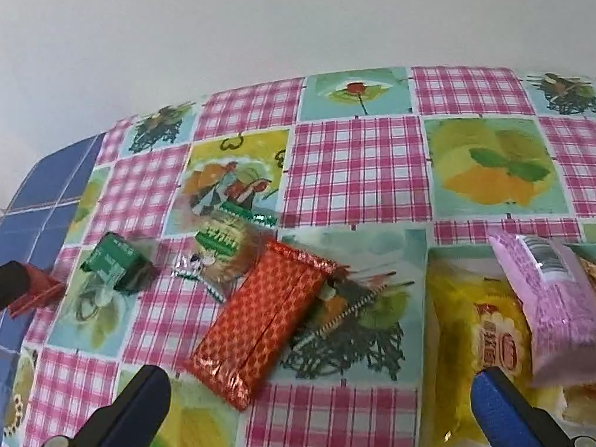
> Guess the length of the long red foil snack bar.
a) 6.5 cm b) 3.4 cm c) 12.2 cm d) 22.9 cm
c
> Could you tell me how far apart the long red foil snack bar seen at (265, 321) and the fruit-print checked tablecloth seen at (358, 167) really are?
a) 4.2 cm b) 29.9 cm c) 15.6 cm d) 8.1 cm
c
